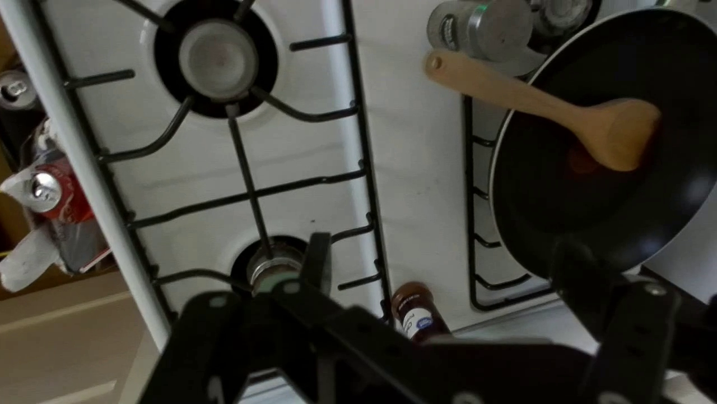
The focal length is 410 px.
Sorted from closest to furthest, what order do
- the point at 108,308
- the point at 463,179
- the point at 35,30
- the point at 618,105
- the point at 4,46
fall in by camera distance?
the point at 35,30
the point at 618,105
the point at 463,179
the point at 4,46
the point at 108,308

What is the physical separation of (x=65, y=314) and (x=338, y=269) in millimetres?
963

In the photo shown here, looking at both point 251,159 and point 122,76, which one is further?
point 251,159

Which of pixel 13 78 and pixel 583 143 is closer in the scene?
pixel 583 143

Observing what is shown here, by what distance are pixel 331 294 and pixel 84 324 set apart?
0.863 metres

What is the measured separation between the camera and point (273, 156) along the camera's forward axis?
0.400m

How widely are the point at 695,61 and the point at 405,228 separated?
30.3 centimetres

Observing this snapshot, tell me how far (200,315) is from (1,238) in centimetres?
120.0

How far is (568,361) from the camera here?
0.090 m

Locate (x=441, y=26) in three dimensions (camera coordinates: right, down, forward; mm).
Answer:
(65, -143, 332)

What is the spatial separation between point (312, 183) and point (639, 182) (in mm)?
349

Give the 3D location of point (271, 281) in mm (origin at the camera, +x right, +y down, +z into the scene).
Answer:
(-90, 78, 411)

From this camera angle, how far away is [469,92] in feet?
0.955

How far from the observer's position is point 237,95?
0.356 metres

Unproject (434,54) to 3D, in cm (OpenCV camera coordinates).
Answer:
(4.8, -9.7, 26.8)

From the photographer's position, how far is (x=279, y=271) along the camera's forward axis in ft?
1.383

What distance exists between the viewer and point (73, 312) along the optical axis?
1.059 meters

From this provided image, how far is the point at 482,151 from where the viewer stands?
16.65 inches

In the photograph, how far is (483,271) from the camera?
19.21 inches

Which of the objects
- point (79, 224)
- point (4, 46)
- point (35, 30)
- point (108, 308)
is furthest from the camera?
point (108, 308)

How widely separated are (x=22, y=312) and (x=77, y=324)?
202 mm

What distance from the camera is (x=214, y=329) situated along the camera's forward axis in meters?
0.096
